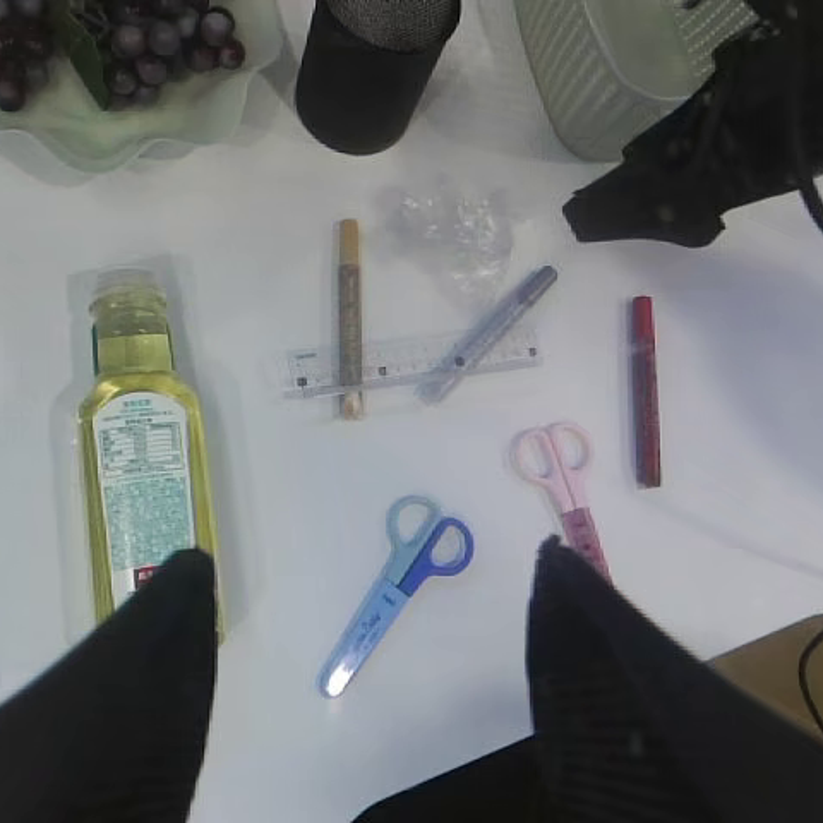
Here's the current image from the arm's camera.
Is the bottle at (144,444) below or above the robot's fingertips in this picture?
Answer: above
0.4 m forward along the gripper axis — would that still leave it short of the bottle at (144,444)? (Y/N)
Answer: N
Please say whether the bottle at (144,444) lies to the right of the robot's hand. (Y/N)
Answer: N
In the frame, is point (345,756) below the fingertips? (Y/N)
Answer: Y
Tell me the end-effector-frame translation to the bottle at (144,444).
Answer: 0.108 m to the left, 0.102 m down and 0.270 m forward
